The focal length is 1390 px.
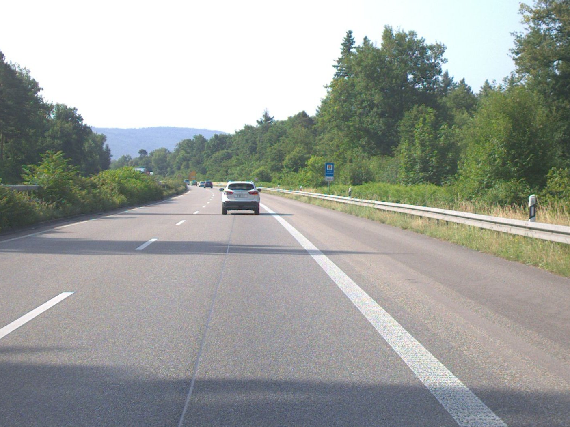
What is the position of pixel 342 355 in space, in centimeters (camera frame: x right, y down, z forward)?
(49, 122, 1205)

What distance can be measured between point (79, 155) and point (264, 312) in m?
44.6

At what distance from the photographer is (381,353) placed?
12.2 m

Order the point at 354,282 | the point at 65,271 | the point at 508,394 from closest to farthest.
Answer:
the point at 508,394 → the point at 354,282 → the point at 65,271

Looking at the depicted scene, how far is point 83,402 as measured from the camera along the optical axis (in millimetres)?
9442

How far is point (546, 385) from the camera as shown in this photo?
10475mm

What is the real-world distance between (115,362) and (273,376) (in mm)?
1498

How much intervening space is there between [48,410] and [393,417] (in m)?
2.24

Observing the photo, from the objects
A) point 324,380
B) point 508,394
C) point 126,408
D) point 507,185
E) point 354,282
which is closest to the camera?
point 126,408

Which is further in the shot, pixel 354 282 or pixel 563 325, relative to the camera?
pixel 354 282

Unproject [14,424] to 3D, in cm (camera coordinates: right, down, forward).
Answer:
(-166, 129, 851)

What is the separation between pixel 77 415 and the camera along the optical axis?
29.0 feet

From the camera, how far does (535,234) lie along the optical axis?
2897 cm

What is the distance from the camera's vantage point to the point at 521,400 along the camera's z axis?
9693 mm

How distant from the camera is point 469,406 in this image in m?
9.43

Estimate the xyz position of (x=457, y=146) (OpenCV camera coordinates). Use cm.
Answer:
(936, -359, 7571)

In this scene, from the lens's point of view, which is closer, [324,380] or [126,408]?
[126,408]

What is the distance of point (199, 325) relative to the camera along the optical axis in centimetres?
1426

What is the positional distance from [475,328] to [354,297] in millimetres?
3926

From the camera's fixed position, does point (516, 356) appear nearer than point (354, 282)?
Yes

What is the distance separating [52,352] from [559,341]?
15.8ft

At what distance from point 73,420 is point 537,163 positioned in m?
41.5

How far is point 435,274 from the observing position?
891 inches
